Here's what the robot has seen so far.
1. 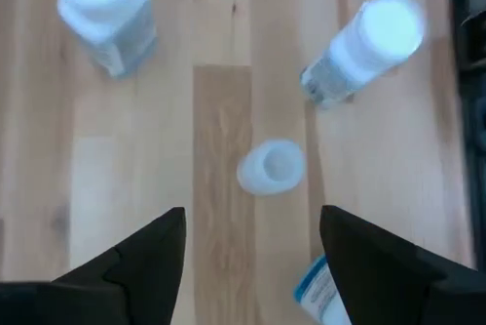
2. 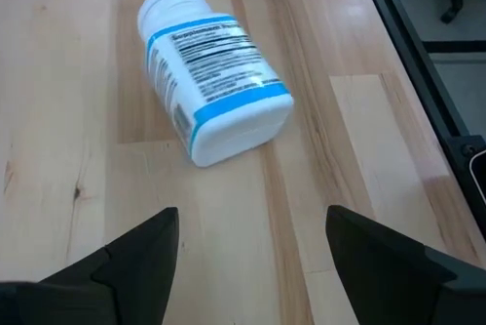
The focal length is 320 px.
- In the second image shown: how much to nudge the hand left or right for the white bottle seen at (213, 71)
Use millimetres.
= 15 left
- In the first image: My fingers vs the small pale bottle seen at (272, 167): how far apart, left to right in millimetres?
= 20 right
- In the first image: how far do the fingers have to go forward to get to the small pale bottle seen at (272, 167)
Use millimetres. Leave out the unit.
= 90
